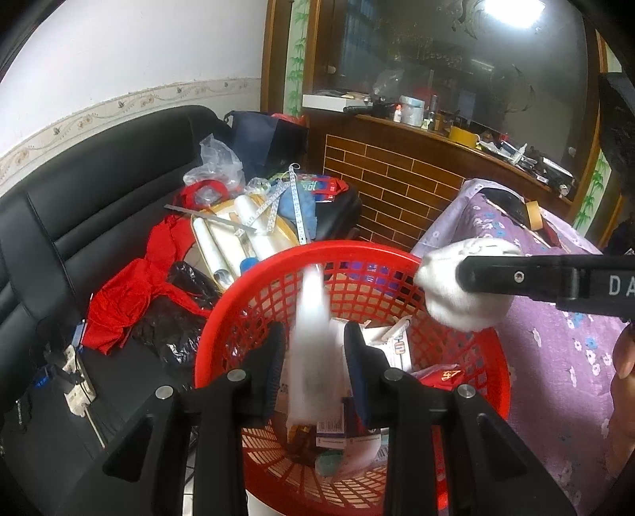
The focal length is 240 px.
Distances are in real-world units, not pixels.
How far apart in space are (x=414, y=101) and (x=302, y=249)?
88.1 cm

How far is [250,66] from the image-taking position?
1.035 m

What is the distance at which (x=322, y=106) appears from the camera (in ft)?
2.730

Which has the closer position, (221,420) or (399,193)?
(221,420)

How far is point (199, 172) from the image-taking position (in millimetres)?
710

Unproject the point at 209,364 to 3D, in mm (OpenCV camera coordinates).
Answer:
(-57, 53, 115)

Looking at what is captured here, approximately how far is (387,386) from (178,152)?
0.963 m

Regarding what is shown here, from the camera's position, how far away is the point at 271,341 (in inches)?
4.04

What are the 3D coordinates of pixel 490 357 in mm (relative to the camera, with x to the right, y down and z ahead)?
(130, 69, 138)

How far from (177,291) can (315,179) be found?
2.177ft

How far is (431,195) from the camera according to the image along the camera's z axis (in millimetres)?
817

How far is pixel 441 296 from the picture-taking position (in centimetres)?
12.5

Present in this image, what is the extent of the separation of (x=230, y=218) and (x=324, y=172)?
0.563 metres

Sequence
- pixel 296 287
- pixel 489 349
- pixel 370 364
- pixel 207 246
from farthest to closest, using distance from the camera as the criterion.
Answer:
pixel 207 246
pixel 296 287
pixel 489 349
pixel 370 364

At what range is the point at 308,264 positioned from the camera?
19.8 cm

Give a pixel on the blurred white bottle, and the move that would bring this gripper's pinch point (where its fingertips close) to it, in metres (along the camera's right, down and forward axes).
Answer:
[314, 330], offset (0.000, -0.006, -0.026)

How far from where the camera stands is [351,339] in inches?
4.01

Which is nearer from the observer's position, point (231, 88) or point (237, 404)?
point (237, 404)
